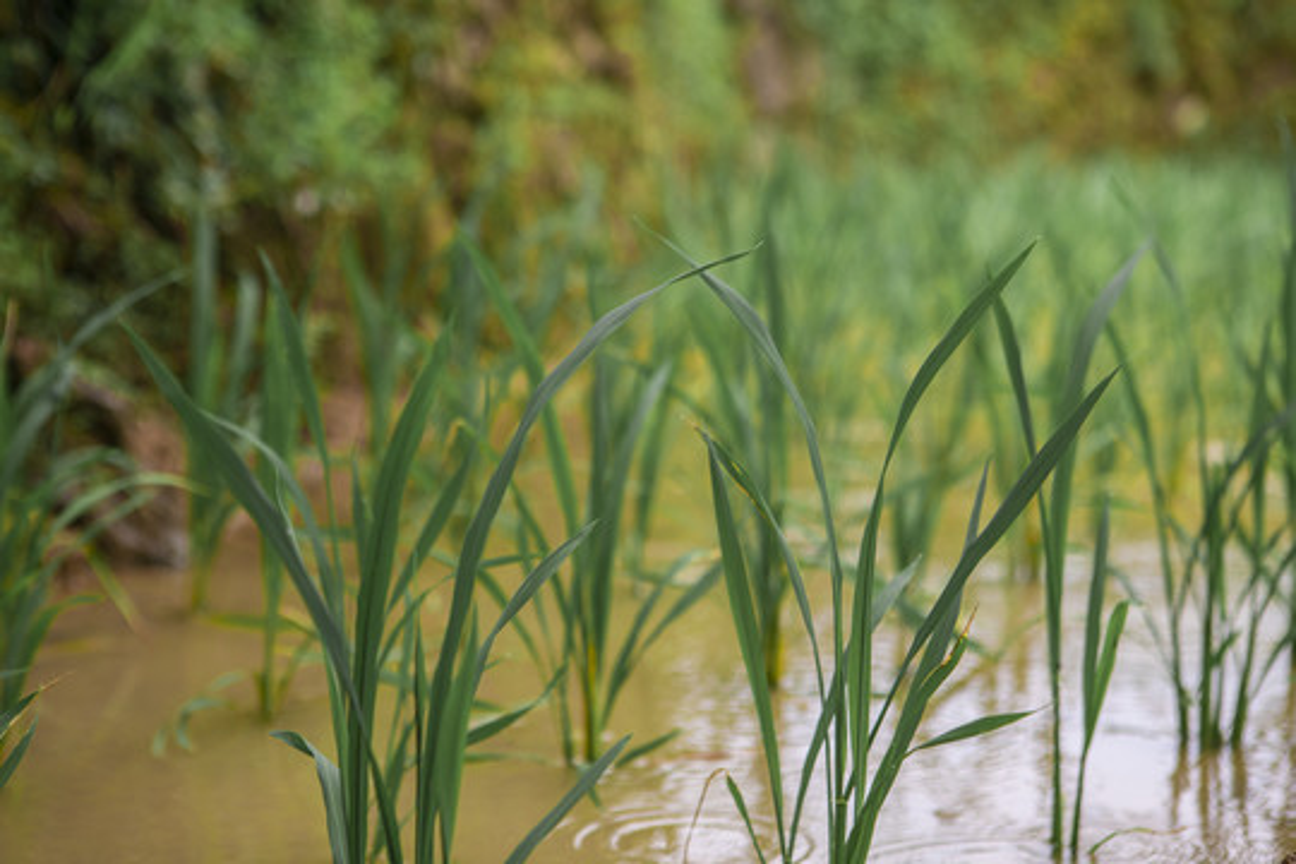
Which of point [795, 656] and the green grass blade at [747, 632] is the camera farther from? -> point [795, 656]
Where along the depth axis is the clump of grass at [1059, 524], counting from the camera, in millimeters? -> 1430mm
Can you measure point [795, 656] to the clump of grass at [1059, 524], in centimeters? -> 43cm
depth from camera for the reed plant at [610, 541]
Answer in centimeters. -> 156cm
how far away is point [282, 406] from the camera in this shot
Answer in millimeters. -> 1720mm
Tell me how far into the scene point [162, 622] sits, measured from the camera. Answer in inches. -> 76in
